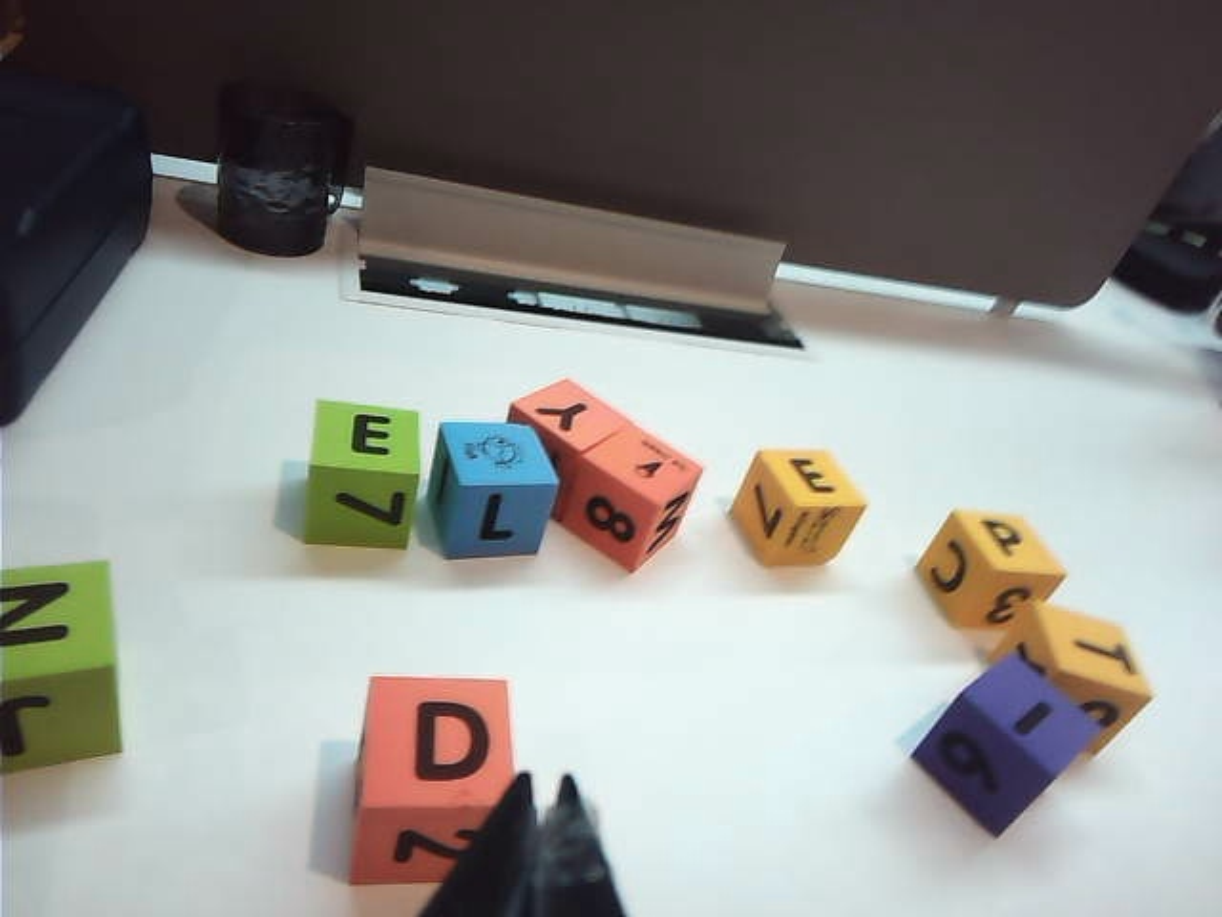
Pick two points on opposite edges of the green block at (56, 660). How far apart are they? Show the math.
True size ≈ 6.9 cm
Edge pixels: (50, 566), (63, 762)
Size in pixels = √((63 − 50)² + (762 − 566)²) = 196 px
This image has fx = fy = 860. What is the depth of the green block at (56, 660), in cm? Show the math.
Depth = focal length × true size ÷ size in pixels = 860 × 6.9 ÷ 196 = 30.3 cm
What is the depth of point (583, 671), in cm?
40.6
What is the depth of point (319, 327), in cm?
57.2
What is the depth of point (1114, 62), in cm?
78.2
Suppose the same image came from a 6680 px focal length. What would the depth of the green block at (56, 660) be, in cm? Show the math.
Depth = focal length × true size ÷ size in pixels = 6680 × 6.9 ÷ 196 = 235.2 cm
